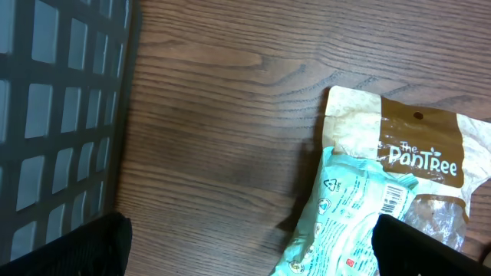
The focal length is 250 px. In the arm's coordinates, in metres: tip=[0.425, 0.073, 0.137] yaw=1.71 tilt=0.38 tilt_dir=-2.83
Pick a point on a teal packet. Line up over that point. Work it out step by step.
Teal packet: at (357, 192)
Spot straight below the gripper: (255, 161)
Error right in the image ≈ 0.075 m
Error up in the image ≈ -0.013 m
Image right, in the arm's axes = (cos(yaw), sin(yaw)) = (cos(1.71), sin(1.71)) = (-0.139, 0.990)
Image up, in the arm's axes = (-sin(yaw), cos(yaw)) = (-0.990, -0.139)
Move = error right × image right + error up × image up = 0.075 × (-0.139, 0.990) + (-0.013) × (-0.990, -0.139) = (0.002, 0.076) m
Goal = tip + move = (0.425, 0.073) + (0.002, 0.076) = (0.427, 0.149) m
Length of the move = √(0.002² + 0.076²) = 0.076 m
Lined up before moving (within 0.02 m)? 0.076 ≥ 0.02, so no
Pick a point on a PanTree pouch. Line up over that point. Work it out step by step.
PanTree pouch: at (426, 142)
Spot straight below the gripper: (255, 161)
Error right in the image ≈ 0.137 m
Error up in the image ≈ 0.023 m
Image right, in the arm's axes = (cos(yaw), sin(yaw)) = (cos(1.71), sin(1.71)) = (-0.139, 0.990)
Image up, in the arm's axes = (-sin(yaw), cos(yaw)) = (-0.990, -0.139)
Move = error right × image right + error up × image up = 0.137 × (-0.139, 0.990) + 0.023 × (-0.990, -0.139) = (-0.042, 0.132) m
Goal = tip + move = (0.425, 0.073) + (-0.042, 0.132) = (0.383, 0.205) m
Length of the move = √((-0.042)² + 0.132²) = 0.139 m
Lined up before moving (within 0.02 m)? 0.139 ≥ 0.02, so no
